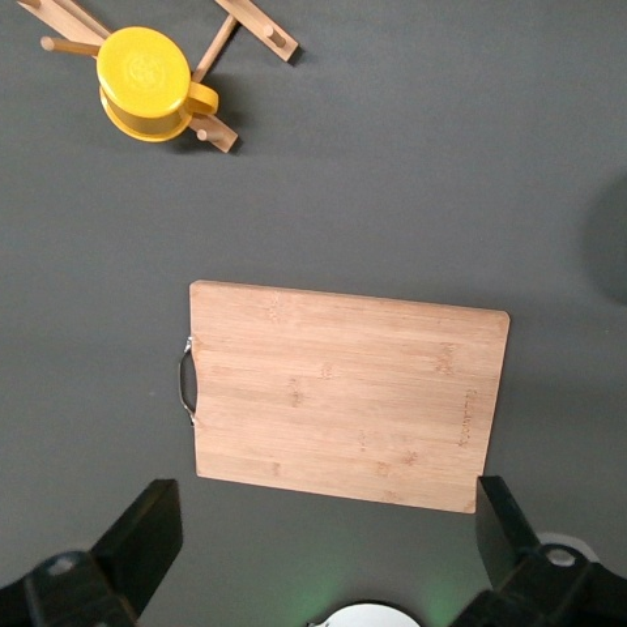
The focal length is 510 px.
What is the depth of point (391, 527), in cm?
60.4
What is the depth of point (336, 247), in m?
0.513
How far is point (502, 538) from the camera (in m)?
0.120
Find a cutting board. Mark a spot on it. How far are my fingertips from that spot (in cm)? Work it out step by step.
Where the fingertips would meet: pixel (330, 510), depth ≈ 16.4 cm
Cutting board: pixel (336, 395), depth ≈ 54.9 cm
Ahead = object depth - fingertip depth = 54.9 - 16.4 = 38.5 cm
Right of the fingertips ≈ -1.7 cm
Down from the fingertips ≈ 2.0 cm
Distance = √(ahead² + right² + down²) = √(38.5² + (-1.7)² + 2.0²) = 38.6 cm
